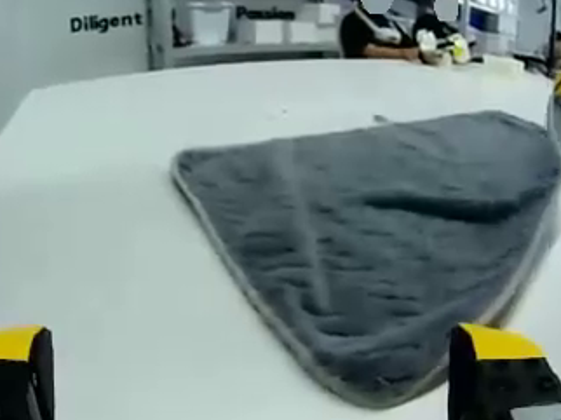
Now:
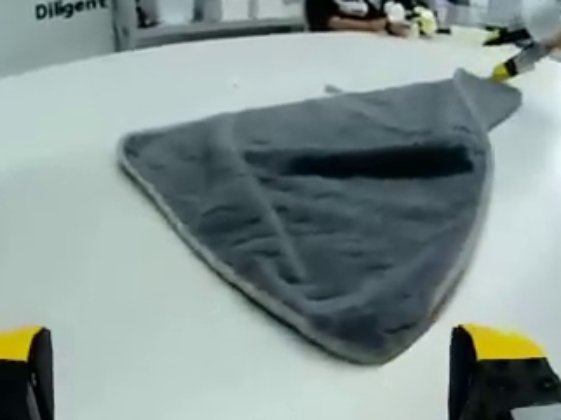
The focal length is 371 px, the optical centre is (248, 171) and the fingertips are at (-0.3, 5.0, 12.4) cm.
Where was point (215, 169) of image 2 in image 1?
[266, 194]
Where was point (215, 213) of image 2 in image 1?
[255, 237]
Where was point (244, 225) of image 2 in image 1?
[280, 253]
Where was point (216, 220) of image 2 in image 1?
[256, 244]
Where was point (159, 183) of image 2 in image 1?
[207, 202]
